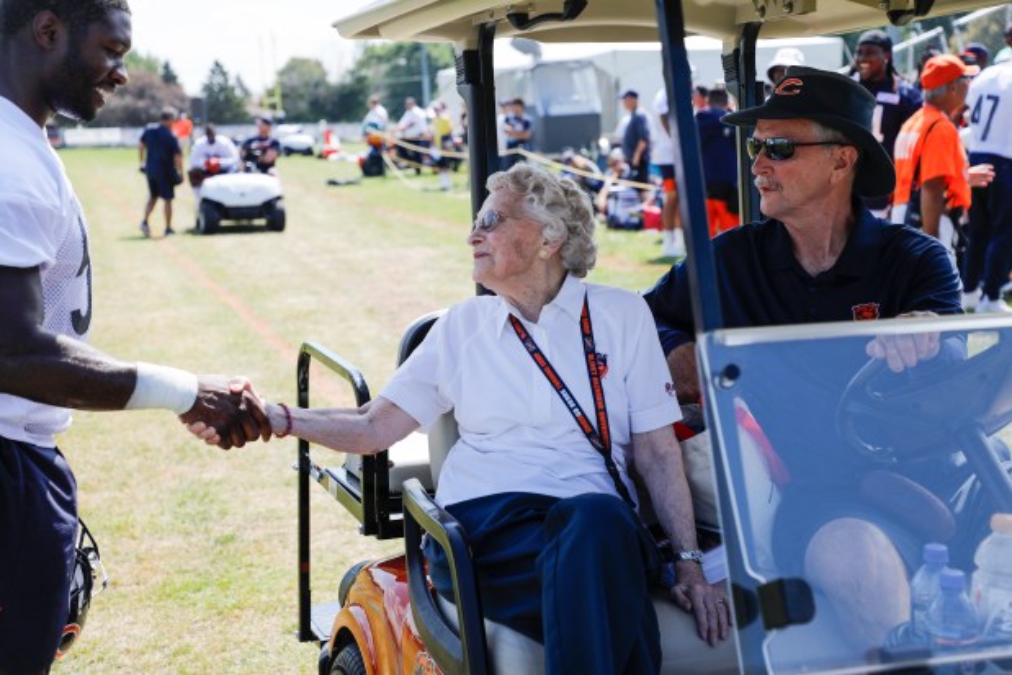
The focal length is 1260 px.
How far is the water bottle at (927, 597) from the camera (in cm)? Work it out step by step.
Opposite edges: (940, 543), (915, 636)
Physical span ≈ 14.7 cm
Apparent span = √((940 − 915)² + (636 − 543)²) = 96 px
Depth = focal length × physical span ÷ apparent span = 1260 × 14.7 ÷ 96 = 192.9 cm
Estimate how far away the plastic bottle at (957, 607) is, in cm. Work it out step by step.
Opposite edges: (948, 567), (956, 646)
Physical span ≈ 11.9 cm
Apparent span = √((956 − 948)² + (646 − 567)²) = 79 px
Depth = focal length × physical span ÷ apparent span = 1260 × 11.9 ÷ 79 = 189.8 cm
